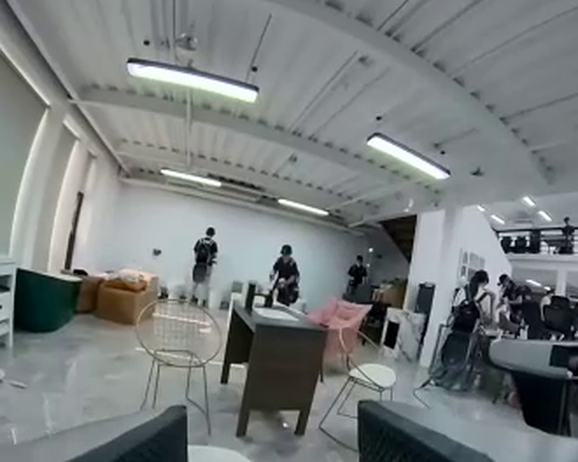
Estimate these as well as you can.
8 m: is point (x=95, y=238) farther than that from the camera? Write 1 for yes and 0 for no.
0
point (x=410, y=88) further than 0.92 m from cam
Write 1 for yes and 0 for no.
1
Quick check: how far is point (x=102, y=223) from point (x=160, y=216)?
About 1.15 m
